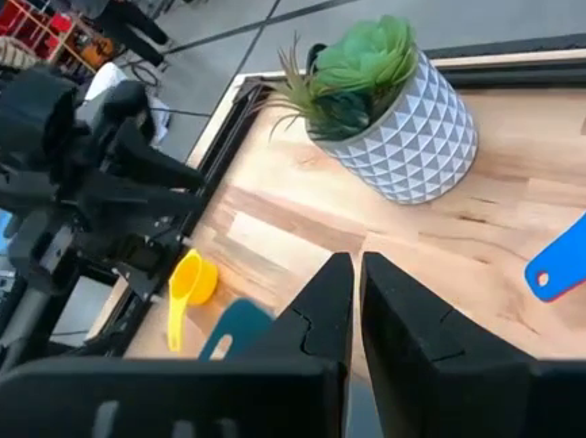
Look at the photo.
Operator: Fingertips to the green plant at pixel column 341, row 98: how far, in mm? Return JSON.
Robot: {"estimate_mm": 280}
